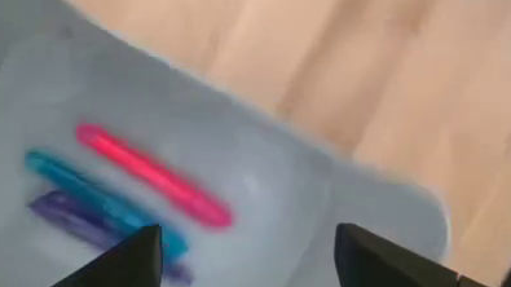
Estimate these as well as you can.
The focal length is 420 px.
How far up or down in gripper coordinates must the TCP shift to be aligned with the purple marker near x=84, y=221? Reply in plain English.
Shift 3 cm down.
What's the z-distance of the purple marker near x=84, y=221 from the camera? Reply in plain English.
20 cm, roughly.
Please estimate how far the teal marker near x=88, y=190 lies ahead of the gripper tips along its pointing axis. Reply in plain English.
8 cm from the fingertips.
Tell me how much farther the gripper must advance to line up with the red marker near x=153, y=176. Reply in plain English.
About 9 cm along the axis.
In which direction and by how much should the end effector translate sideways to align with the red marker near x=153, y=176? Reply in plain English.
About 4 cm to the left.
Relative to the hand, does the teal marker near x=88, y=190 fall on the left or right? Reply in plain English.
Left.
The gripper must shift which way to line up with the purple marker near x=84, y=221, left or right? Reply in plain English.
Left, judging by the image.
